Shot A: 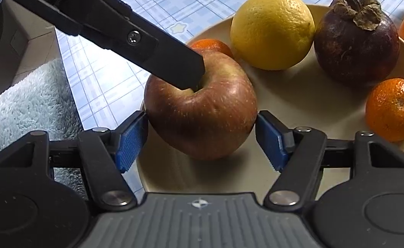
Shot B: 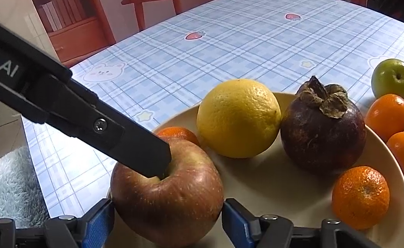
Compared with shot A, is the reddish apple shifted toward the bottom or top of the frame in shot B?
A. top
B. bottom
B

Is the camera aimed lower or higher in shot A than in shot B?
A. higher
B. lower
B

